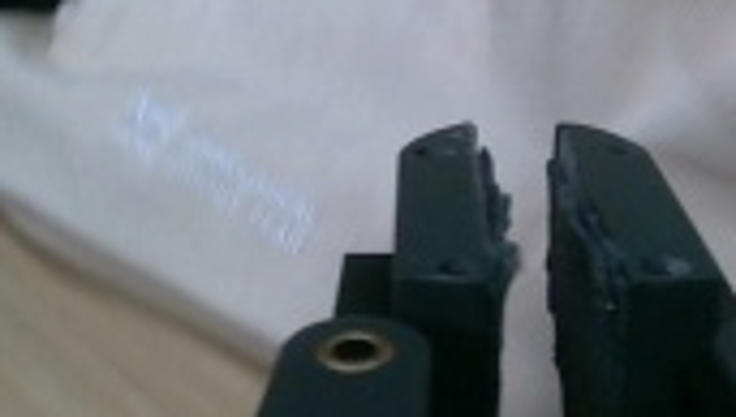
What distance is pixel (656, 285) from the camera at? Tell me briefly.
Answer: Somewhere near 7.1 centimetres.
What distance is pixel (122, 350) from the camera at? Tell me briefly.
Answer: Somewhere near 15.3 centimetres.
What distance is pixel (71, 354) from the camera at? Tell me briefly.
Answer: Somewhere near 15.6 centimetres.
